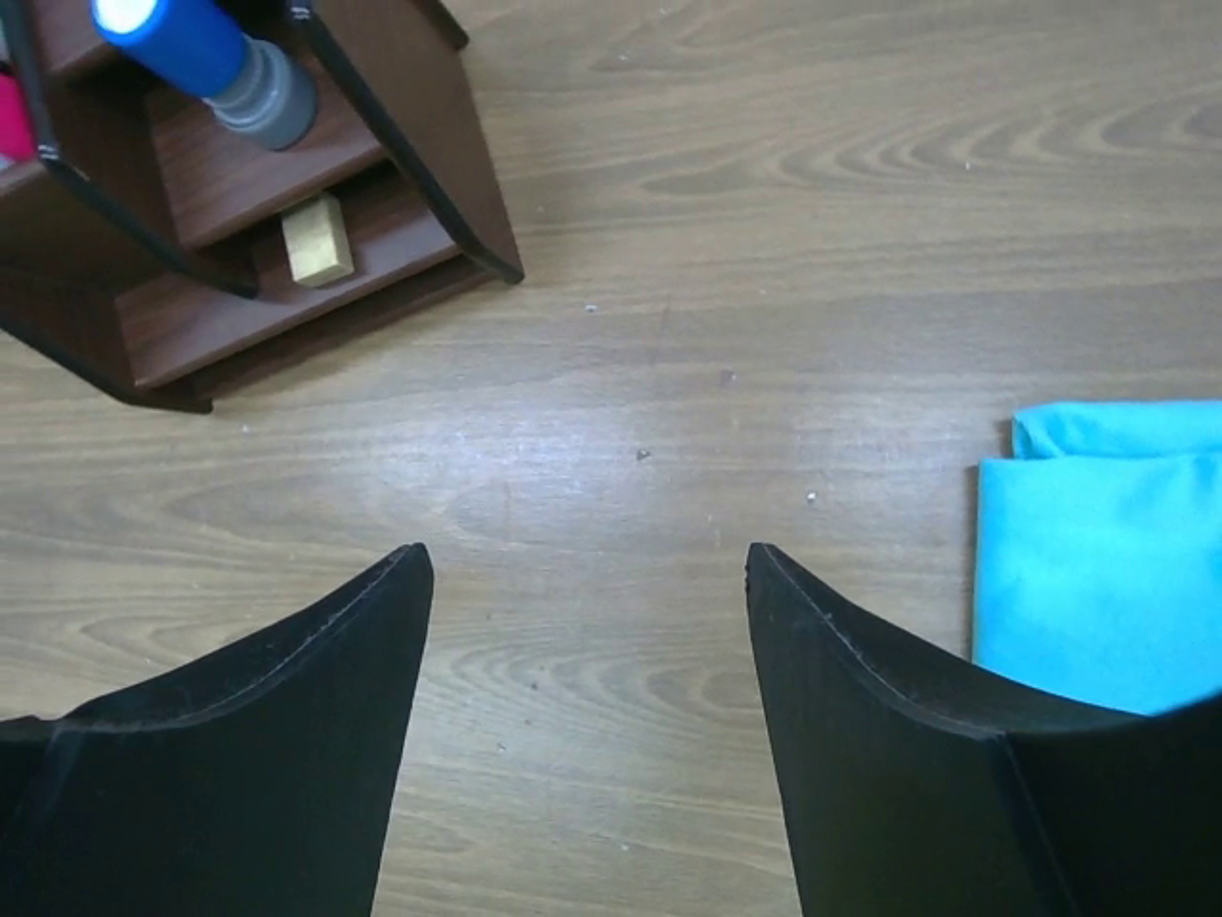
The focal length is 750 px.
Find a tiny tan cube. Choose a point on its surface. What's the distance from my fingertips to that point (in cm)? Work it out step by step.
Where the fingertips would meet: at (585, 561), depth ≈ 14.9 cm
Tiny tan cube: at (316, 237), depth ≈ 29.8 cm
Ahead = object depth - fingertip depth = 29.8 - 14.9 = 14.9 cm
Right of the fingertips ≈ -11.4 cm
Down from the fingertips ≈ -10.9 cm
Total distance = √(ahead² + right² + down²) = √(14.9² + (-11.4)² + (-10.9)²) = 21.7 cm
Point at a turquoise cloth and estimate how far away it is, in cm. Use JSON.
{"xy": [1100, 516], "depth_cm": 24.3}
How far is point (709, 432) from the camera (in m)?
0.308
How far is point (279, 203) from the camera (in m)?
0.272
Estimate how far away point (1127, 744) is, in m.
0.042
